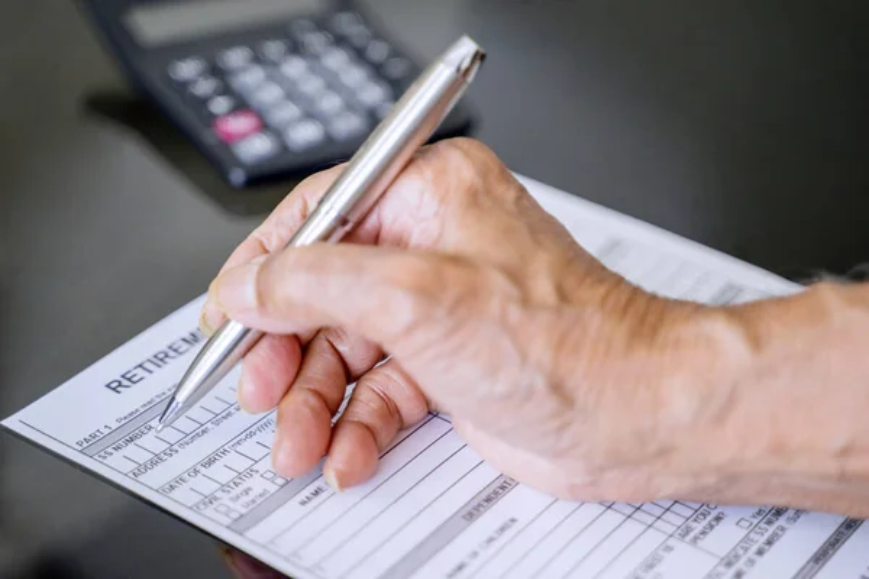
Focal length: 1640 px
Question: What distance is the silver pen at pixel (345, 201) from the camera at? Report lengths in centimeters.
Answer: 41.3 centimeters.

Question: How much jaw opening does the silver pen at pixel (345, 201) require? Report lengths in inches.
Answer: 0.4 inches or so.

